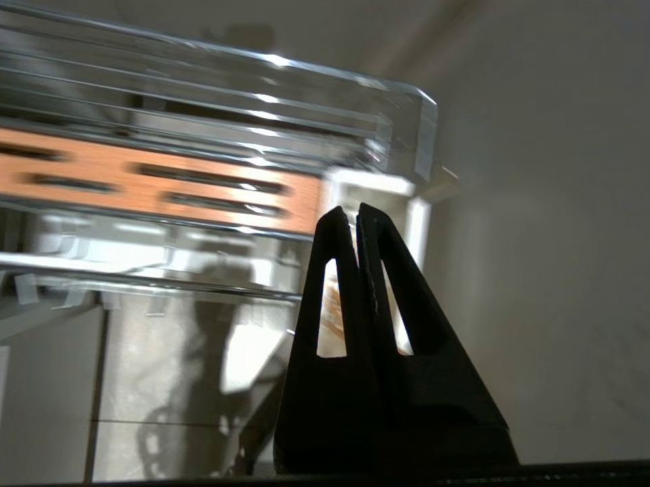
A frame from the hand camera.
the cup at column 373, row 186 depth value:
34.8cm.
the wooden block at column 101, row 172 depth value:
31.6cm.
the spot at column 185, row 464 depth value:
89.8cm.
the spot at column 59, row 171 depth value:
30.9cm.
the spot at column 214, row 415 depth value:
89.9cm.
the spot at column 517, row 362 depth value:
24.4cm.
